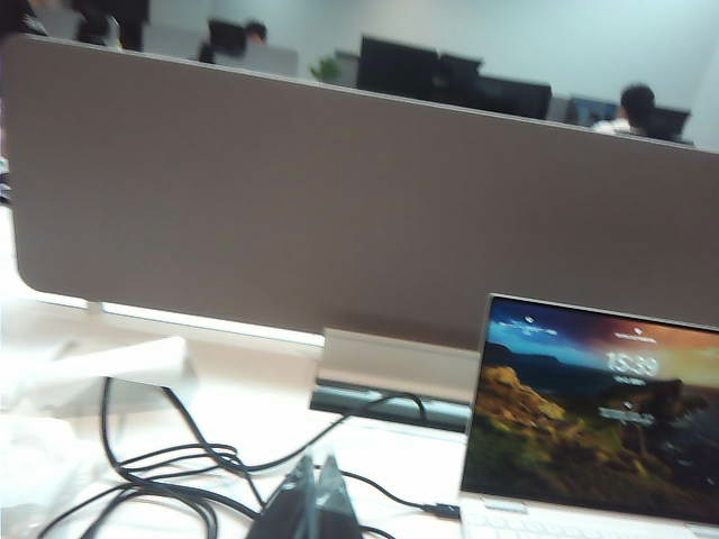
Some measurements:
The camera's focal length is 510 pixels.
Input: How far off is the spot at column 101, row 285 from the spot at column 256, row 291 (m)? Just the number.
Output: 0.206
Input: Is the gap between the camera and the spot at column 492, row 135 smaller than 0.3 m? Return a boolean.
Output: false
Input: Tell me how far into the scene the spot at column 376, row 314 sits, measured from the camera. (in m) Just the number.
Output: 0.672
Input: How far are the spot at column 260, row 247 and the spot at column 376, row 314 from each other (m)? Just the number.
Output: 0.174
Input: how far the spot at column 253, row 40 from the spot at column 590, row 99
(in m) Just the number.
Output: 2.530
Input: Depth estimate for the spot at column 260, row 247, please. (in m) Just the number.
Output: 0.643
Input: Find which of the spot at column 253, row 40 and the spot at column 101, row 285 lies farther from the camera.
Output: spot at column 253, row 40
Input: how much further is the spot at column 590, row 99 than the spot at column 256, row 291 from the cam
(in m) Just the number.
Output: 3.072
